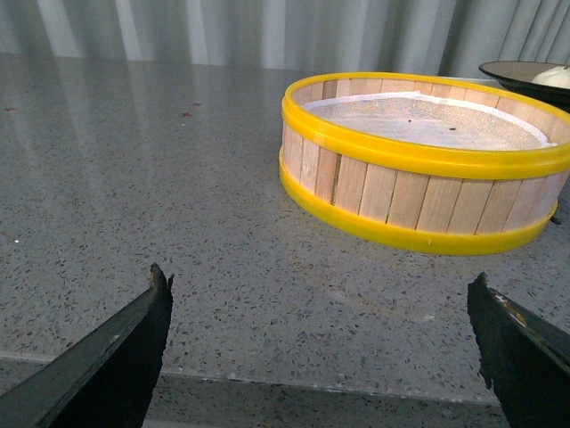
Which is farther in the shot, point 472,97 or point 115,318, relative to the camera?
point 472,97

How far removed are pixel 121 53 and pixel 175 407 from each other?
76.4 cm

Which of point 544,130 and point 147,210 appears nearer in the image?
point 147,210

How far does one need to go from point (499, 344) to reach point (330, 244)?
142 millimetres

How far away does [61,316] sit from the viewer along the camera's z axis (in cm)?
16.8

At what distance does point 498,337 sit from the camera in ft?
0.283

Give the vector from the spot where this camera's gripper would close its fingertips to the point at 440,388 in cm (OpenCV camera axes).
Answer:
(5.5, 4.8, 4.3)

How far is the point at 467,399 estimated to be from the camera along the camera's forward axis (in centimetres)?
14.1

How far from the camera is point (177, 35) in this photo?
0.713 m

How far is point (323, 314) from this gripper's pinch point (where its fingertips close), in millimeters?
79

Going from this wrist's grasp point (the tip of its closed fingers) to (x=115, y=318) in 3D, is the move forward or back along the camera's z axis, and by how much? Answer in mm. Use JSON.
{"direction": "back", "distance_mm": 22}

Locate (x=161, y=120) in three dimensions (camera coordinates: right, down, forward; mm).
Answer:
(-146, -116, 419)

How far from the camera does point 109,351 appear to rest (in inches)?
2.75

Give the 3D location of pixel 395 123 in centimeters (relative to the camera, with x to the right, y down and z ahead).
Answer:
(11.3, -9.7, 35.9)

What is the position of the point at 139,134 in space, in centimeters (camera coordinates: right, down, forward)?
(-15.5, -9.1, 37.8)

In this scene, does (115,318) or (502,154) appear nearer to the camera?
(115,318)

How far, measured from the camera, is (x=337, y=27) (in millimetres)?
699

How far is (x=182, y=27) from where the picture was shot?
0.702 meters

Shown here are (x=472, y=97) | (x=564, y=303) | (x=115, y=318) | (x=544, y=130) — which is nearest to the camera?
(x=115, y=318)

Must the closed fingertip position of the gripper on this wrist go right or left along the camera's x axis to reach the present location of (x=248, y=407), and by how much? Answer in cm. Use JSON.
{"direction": "left", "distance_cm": 2.5}

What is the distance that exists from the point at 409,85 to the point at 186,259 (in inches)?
11.86

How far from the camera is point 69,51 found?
720mm

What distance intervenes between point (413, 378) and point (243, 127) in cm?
32.9

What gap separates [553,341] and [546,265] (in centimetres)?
17.6

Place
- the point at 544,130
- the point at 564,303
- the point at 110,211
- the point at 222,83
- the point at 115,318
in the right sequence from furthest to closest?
1. the point at 222,83
2. the point at 544,130
3. the point at 110,211
4. the point at 564,303
5. the point at 115,318

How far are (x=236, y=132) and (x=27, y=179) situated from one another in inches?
7.87

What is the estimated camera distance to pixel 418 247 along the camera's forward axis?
218 mm
